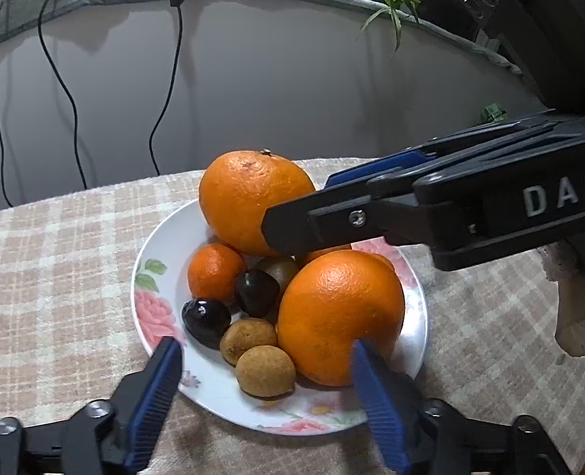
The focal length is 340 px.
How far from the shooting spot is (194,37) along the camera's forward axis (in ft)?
1.201

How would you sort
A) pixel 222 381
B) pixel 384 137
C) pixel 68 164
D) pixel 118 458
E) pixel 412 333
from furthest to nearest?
pixel 384 137, pixel 68 164, pixel 412 333, pixel 222 381, pixel 118 458

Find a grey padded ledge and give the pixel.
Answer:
(6,21)

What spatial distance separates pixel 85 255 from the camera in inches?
8.28

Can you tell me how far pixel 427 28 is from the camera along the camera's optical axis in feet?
1.622

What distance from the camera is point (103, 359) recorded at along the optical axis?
161 millimetres

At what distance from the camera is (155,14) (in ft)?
1.050

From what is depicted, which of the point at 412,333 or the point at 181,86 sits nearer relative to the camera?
the point at 412,333

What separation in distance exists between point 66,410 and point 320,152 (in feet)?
1.847

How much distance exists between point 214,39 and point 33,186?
332 millimetres

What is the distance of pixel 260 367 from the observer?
5.54 inches

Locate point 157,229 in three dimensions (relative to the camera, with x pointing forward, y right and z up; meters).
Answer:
(0.198, -0.084, 0.006)

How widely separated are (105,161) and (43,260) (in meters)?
0.275

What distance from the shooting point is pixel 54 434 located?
2.20 inches

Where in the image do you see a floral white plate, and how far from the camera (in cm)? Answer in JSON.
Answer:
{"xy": [164, 323], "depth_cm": 16.2}

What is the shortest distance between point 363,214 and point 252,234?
9.3 cm

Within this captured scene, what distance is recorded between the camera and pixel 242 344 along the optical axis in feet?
0.533

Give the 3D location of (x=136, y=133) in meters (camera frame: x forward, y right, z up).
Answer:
(0.421, -0.217, 0.150)

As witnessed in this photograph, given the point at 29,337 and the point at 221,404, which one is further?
the point at 29,337
